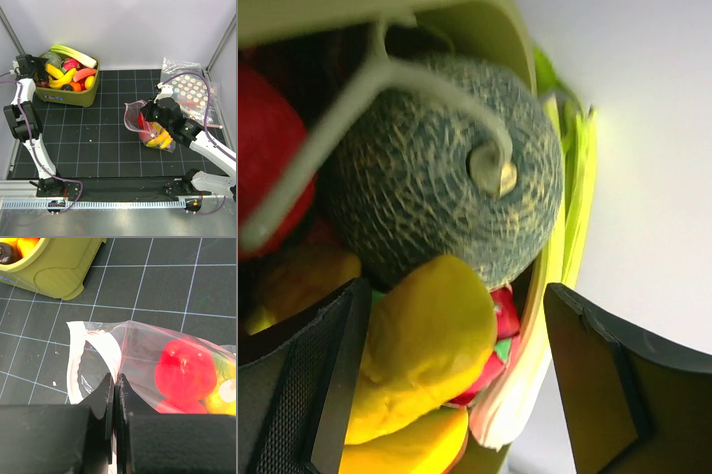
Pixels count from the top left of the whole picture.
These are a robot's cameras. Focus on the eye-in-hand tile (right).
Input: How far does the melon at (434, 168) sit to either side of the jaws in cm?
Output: left by 0.8 cm
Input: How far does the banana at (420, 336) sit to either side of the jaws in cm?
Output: left by 1.2 cm
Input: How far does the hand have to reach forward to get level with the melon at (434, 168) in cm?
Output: 3.1 cm
